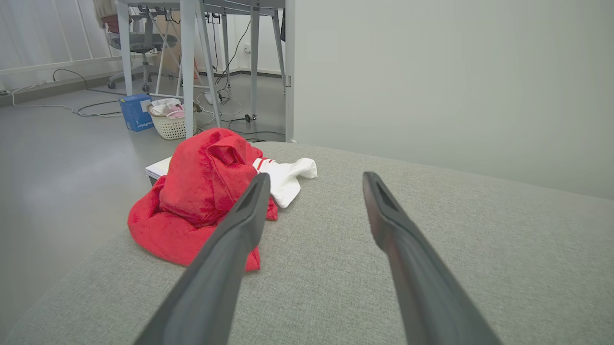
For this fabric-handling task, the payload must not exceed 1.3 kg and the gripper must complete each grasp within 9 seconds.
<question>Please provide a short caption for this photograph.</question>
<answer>A crumpled red and white fabric item rests on a grey surface in front of a two-fingered gripper.</answer>
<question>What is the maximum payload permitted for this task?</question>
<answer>The maximum permitted payload is 1.3 kg.</answer>
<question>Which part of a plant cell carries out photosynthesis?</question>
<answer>The chloroplast</answer>
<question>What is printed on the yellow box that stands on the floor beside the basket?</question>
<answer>The box on the floor beside the basket is blue rather than yellow.</answer>
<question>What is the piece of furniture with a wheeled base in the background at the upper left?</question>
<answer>An office chair</answer>
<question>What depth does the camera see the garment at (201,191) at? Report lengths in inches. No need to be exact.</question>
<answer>10 inches</answer>
